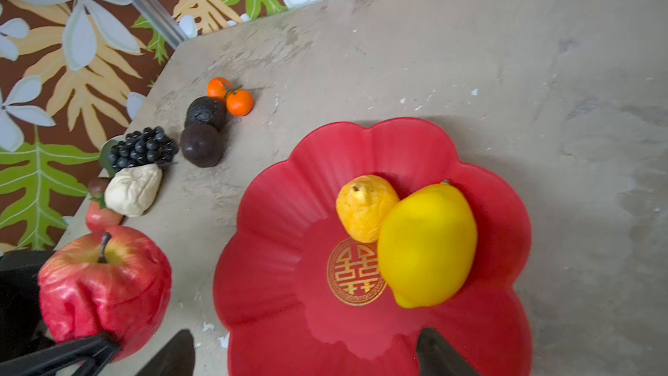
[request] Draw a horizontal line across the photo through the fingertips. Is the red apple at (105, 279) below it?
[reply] No.
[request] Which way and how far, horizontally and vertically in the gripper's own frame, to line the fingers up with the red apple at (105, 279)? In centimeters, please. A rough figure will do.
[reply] Move 11 centimeters left and 3 centimeters down.
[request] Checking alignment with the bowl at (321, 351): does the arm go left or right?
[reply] Right, as far as I can tell.
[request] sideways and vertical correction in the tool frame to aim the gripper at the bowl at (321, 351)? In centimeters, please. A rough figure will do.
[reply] Move 2 centimeters right and 14 centimeters down.
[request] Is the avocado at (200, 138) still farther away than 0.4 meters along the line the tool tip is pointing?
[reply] No
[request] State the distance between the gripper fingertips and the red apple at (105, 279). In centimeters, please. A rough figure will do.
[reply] Estimated at 13 centimeters.
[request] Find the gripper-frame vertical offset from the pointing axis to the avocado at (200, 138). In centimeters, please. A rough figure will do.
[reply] The gripper should go 4 centimeters down.
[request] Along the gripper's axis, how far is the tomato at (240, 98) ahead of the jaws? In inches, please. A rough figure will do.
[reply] 16 inches or so.
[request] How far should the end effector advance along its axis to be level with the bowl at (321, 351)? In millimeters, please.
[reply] Roughly 96 millimeters.
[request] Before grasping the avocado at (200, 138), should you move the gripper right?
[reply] No
